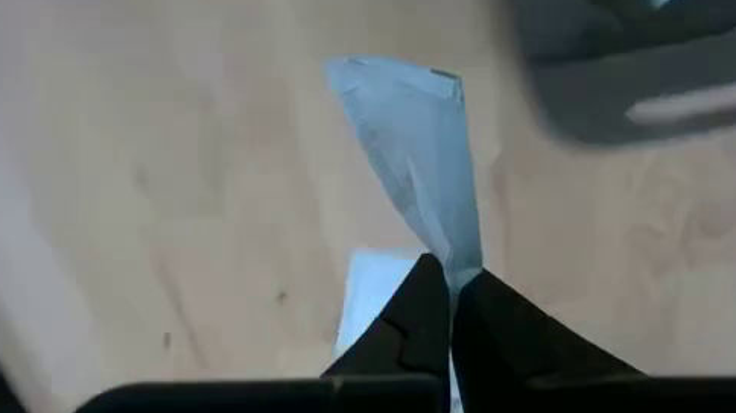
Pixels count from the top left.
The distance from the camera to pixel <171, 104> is 0.229 meters.
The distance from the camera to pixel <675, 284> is 0.266 meters.
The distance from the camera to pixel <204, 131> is 0.235 meters.
